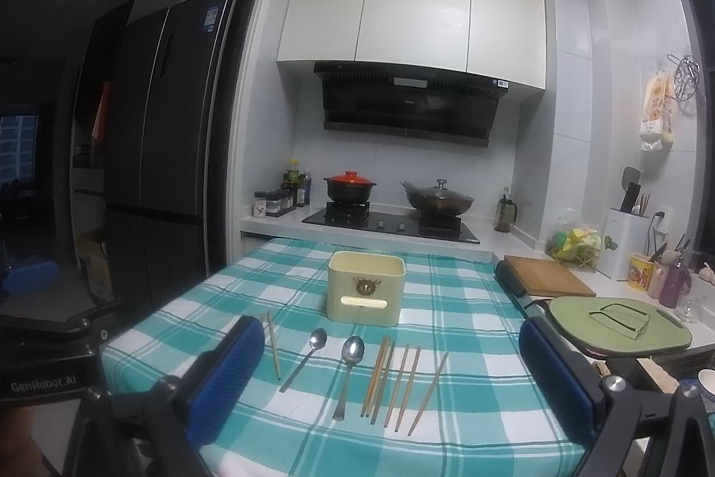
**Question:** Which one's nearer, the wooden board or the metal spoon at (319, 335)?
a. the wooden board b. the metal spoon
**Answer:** b. the metal spoon

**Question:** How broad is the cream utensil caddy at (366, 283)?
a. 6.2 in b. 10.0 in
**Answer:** a. 6.2 in

